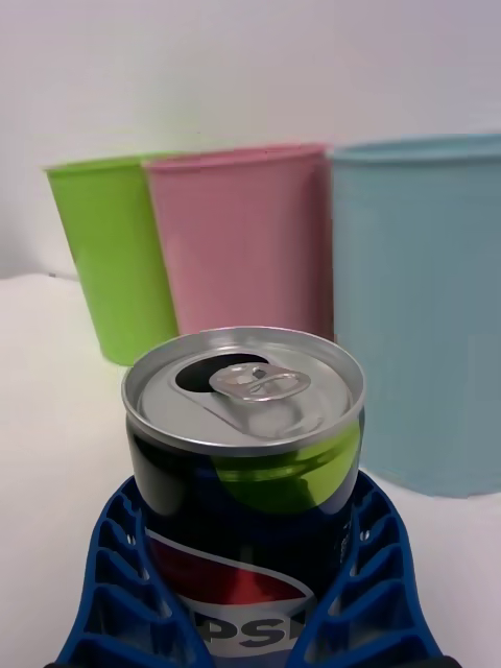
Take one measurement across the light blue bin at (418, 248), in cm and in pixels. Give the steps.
True span ≈ 26.5 cm
Edges: (416, 140), (416, 490)
Apparent span = 490 − 140 = 350 px
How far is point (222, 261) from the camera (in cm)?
32.0
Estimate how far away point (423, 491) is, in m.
0.289
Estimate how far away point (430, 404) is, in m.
0.258
